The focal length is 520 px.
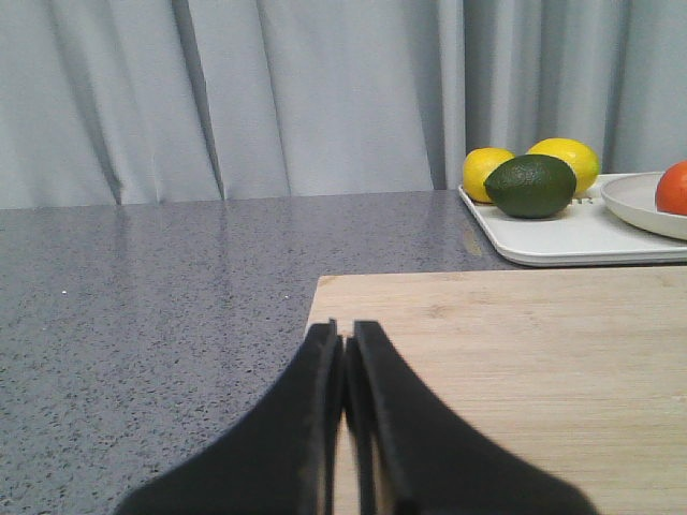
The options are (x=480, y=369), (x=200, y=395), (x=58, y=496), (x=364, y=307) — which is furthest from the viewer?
(x=364, y=307)

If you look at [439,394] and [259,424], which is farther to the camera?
[439,394]

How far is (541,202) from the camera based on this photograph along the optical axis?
514 millimetres

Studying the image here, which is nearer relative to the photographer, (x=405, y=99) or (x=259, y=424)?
(x=259, y=424)

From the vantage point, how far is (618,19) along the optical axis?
654 millimetres

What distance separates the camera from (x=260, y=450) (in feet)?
0.227

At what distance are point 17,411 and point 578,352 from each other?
297mm

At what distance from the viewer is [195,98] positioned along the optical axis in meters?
0.664

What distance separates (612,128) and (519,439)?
609 millimetres

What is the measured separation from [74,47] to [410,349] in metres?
0.579

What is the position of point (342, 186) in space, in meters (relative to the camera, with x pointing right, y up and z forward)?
(-0.002, 0.063, 0.696)

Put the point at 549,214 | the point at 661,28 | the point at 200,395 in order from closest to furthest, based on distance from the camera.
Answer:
the point at 200,395, the point at 549,214, the point at 661,28

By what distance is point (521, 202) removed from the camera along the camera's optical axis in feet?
1.701

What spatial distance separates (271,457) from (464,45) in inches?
25.95

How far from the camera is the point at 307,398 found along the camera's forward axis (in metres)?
0.084

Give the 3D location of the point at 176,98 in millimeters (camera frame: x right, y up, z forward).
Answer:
(-206, 167, 651)

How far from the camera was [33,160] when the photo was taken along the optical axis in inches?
26.87

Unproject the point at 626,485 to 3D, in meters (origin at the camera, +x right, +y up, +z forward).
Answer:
(0.102, -0.091, 0.192)

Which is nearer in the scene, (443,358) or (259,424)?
(259,424)

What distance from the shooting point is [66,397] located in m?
0.292

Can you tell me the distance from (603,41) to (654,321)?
0.469 metres

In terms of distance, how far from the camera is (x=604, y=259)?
41.5 centimetres
